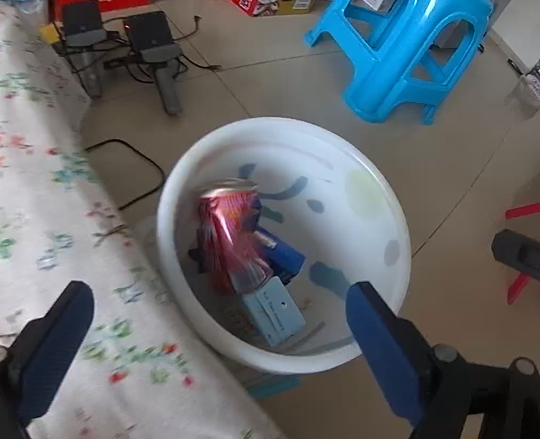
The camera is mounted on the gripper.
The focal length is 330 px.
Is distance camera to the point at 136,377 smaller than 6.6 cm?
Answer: No
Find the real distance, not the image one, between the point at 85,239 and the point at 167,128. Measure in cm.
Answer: 48.8 cm
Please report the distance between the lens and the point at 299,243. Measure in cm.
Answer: 37.4 cm
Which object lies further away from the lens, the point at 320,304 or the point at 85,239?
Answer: The point at 320,304
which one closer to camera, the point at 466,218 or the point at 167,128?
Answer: The point at 167,128
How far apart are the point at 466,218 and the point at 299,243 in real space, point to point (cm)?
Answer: 70.3 cm
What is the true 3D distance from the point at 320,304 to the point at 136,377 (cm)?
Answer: 22.6 cm
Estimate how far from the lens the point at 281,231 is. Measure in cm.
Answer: 38.2 cm
